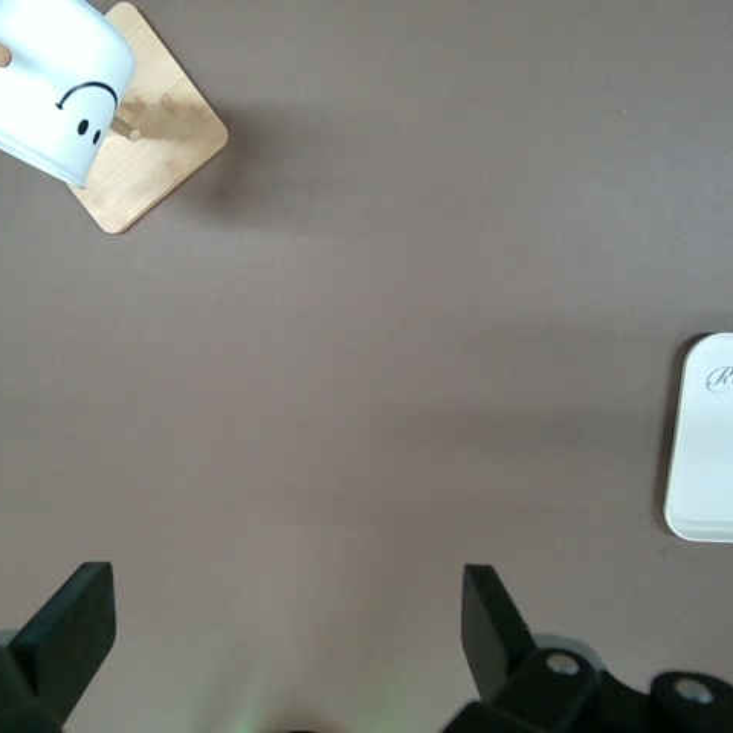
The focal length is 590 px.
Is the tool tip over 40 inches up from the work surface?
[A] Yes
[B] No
B
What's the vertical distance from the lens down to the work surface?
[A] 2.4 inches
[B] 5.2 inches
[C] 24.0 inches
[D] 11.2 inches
C
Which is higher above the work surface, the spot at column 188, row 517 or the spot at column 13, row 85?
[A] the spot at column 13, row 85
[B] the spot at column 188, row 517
A
